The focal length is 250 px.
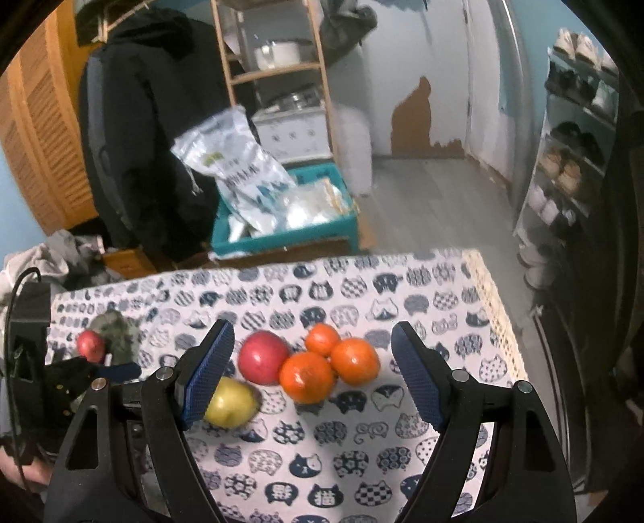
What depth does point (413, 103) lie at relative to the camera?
1.233m

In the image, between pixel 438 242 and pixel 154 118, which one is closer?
pixel 154 118

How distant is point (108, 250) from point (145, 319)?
2.769 feet

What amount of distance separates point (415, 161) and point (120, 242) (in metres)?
1.670

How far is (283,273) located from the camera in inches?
16.58

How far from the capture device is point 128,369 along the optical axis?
0.183 m

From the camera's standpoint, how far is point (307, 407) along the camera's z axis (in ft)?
0.931

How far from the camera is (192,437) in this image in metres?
0.251

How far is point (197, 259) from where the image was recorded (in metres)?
0.929

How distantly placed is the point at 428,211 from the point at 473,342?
0.938 meters

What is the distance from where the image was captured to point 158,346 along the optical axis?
1.137 feet

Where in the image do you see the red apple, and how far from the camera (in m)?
(264, 357), 0.283 m

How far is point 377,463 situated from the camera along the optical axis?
210mm

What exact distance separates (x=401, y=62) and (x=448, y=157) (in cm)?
74.9

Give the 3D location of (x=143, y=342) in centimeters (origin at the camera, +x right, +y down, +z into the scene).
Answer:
(-29.3, 14.4, 34.7)

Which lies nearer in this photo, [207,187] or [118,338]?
[118,338]

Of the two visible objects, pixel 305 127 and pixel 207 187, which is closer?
pixel 207 187

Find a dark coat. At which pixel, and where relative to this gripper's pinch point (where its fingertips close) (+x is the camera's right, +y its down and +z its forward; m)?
(141, 133), offset (-0.442, -0.367, 0.344)

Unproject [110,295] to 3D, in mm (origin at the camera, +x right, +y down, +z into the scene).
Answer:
(-492, 85, 459)
